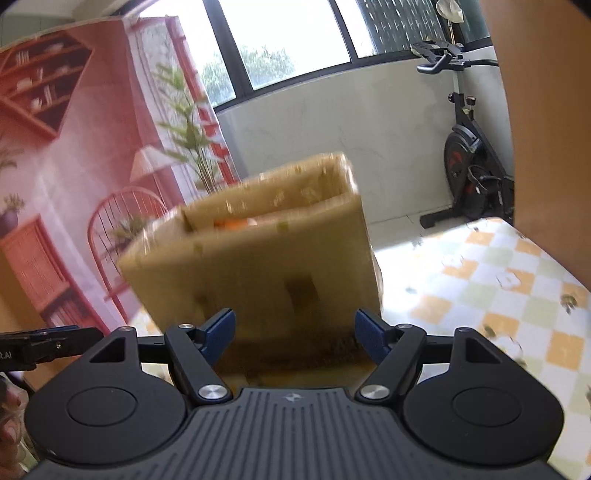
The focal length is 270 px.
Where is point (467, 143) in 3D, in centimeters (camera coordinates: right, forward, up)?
(88.4, 112.7, 51.2)

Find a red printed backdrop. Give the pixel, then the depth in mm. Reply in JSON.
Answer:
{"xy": [73, 165], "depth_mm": 826}

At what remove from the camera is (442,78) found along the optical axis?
1321 mm

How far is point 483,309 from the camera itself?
1.065 feet

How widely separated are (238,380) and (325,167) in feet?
1.151

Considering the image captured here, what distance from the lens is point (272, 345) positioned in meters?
0.325

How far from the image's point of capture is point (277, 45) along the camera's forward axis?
160.0 cm

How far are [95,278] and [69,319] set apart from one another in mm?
212

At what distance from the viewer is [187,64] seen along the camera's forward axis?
4.303ft

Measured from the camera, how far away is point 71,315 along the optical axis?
805 mm

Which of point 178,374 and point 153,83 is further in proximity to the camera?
point 153,83

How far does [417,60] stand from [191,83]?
4.592 feet

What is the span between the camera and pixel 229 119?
64.75 inches

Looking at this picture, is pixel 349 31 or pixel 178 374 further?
pixel 349 31

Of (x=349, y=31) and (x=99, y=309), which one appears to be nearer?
(x=99, y=309)

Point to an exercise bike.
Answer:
(468, 165)

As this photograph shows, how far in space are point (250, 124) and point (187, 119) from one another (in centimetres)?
43.7

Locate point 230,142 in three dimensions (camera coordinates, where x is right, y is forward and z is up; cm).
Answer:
(-41.6, 172.8, 68.3)

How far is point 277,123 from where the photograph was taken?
5.348 ft
